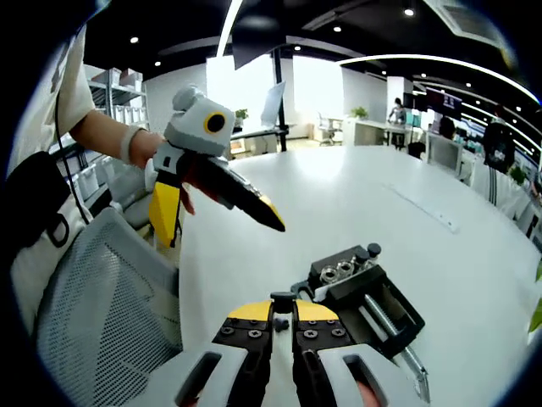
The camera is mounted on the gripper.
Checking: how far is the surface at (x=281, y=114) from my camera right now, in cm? 91.1
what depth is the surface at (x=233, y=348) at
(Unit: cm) 5.3
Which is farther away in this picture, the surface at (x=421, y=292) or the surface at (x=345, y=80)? surface at (x=345, y=80)
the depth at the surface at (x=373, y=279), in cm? 18.6
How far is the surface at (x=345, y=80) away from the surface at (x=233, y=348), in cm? 584.6
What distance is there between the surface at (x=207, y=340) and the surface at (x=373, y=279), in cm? 21.4
